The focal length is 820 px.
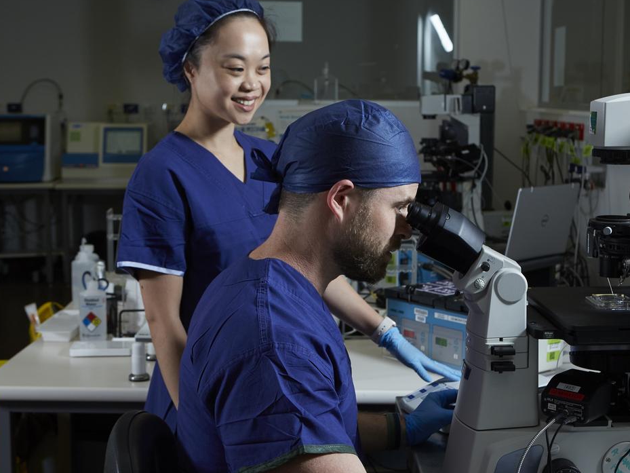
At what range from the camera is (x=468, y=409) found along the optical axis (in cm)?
125

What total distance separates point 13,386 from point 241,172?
819mm

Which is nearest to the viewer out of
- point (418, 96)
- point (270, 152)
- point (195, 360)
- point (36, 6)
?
point (195, 360)

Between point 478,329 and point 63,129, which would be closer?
point 478,329

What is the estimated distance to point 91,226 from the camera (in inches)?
276

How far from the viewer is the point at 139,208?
1.65m

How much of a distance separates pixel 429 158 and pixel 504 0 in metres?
1.63

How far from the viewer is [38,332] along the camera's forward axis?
243 centimetres

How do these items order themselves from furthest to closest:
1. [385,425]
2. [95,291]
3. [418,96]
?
1. [418,96]
2. [95,291]
3. [385,425]

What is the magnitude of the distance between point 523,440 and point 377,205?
1.35ft

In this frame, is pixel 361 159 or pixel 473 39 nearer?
pixel 361 159

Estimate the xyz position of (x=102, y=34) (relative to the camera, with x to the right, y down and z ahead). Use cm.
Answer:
(-175, -167, 685)

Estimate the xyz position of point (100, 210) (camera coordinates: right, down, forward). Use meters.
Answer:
(-1.81, -0.22, 6.98)

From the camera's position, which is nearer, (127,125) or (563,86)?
(563,86)

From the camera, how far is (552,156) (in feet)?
12.5

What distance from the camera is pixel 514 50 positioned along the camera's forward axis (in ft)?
15.1

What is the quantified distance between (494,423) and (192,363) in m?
0.46

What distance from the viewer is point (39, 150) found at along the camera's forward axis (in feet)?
20.6

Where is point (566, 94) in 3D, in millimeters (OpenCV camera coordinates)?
(1260, -710, 4051)

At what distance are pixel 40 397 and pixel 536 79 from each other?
343cm

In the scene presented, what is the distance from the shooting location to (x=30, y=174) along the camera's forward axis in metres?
6.25

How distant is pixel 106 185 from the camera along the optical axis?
616 cm

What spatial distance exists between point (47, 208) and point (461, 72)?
3.95 m
